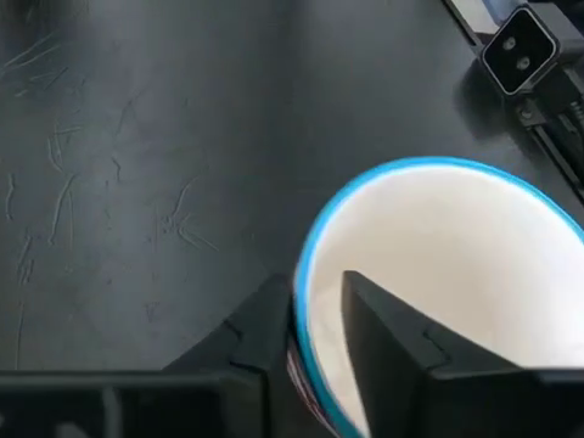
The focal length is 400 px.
Is it the case that the mug seen at x=472, y=268 lies farther from the camera than the spot at x=262, y=134? Answer in JSON.
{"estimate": false}
Okay, the spot at x=15, y=116 versus the spot at x=264, y=347: which one's closer to the camera? Answer in JSON.
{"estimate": "spot at x=264, y=347"}
What's the depth to the spot at x=130, y=349 in metres? Answer in JSON.
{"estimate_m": 0.18}
